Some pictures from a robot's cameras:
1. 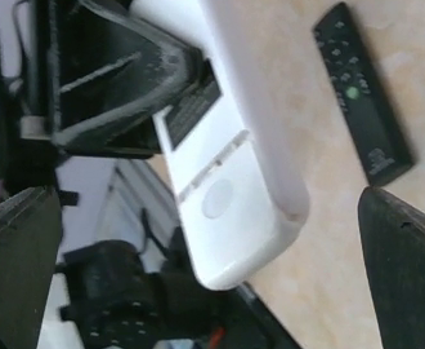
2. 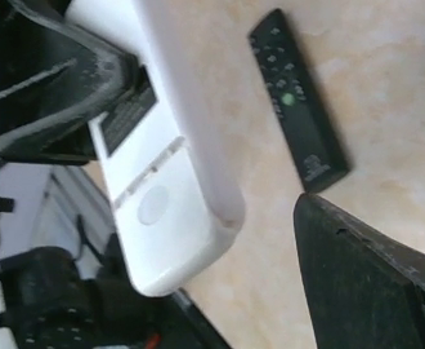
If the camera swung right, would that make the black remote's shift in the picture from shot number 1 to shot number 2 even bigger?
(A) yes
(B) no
(A) yes

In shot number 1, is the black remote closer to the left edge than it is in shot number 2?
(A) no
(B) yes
(A) no

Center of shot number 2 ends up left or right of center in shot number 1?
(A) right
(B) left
(A) right

